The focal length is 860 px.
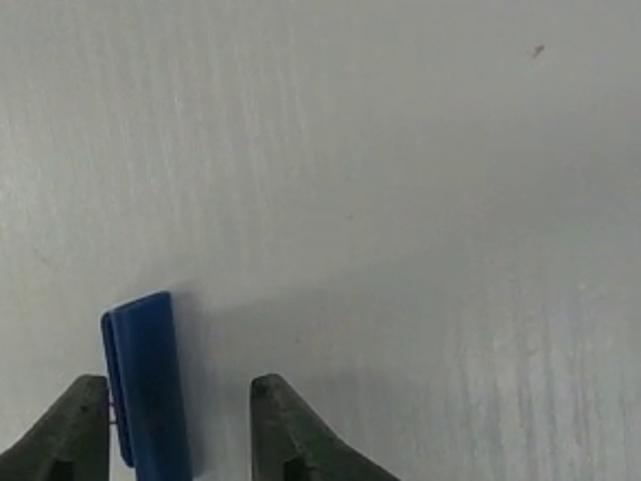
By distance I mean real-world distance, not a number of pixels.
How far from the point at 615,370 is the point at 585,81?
52 mm

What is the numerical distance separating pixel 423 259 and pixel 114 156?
2.34 inches

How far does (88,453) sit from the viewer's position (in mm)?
109

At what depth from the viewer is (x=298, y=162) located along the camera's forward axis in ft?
0.52

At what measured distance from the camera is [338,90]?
0.16 meters

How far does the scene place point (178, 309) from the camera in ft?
0.53

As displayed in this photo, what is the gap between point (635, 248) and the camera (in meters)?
0.16

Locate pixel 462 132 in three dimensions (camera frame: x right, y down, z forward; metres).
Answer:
(0.024, -0.019, 0.158)

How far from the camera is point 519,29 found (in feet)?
0.51

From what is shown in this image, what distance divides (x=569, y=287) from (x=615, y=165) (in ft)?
0.07

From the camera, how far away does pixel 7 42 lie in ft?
0.50

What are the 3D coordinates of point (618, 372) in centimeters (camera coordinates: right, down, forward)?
(5.4, 2.5, 16.6)

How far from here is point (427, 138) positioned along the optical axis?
15.8 cm

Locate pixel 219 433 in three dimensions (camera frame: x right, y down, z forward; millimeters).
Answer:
(-20, 38, 166)

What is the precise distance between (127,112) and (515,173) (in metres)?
0.07

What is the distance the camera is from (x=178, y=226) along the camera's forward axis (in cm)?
15.9

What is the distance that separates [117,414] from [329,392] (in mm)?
41
